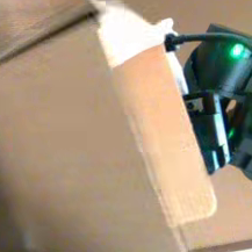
Tell me the distance between the camera and pixel (249, 164). By my estimate, pixel (249, 164) is 15.4 in from the camera.
What's the z-distance of the green light at (238, 50) from the camera? The green light at (238, 50) is at a depth of 14.6 in.
Tell me how far into the scene pixel (233, 126) sits, measured from the camera. Pixel (233, 126) has a depth from the camera of 16.0 in.
How far off is pixel (244, 42) from whoever took this picture? The range from the camera to pixel (244, 42) is 14.4 in.
Quick one: depth of pixel (212, 121)? Looking through the camera, pixel (212, 121) is about 12.8 in away.
